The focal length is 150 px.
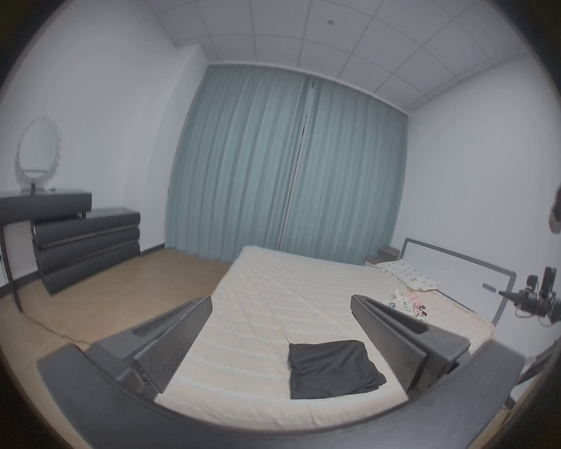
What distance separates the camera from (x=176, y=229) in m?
1.90

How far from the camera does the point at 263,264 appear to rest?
4.009 feet

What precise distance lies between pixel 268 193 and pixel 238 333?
159.3 cm

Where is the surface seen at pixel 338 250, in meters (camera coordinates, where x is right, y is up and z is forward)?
(0.816, -0.353, 1.982)

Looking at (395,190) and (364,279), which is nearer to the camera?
(364,279)

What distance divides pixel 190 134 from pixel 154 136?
0.53 m

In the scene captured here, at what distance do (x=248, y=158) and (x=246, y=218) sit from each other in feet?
2.48

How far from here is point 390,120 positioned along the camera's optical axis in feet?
5.68

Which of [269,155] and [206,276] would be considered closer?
[206,276]

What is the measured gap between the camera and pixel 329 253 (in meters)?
1.98

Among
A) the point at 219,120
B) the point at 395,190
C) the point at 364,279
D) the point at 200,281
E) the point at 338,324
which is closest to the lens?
the point at 338,324

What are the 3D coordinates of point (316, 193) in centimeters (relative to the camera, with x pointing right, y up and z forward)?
(46.9, 39.6, 187.2)

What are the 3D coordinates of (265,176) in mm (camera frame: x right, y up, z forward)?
(-167, 601, 1829)

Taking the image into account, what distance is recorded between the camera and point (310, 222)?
1921 mm

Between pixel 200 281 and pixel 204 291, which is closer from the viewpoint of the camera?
pixel 204 291

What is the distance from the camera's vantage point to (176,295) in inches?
43.56

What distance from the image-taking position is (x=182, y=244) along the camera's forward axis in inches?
76.60

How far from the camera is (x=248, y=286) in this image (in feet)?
2.75

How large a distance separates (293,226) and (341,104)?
187.5cm

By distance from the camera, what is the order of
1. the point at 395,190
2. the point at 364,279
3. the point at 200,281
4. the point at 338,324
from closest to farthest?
the point at 338,324
the point at 364,279
the point at 200,281
the point at 395,190

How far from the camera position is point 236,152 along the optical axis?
177.3 cm

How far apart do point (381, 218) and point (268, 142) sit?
1884mm

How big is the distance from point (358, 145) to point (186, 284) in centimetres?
265.9
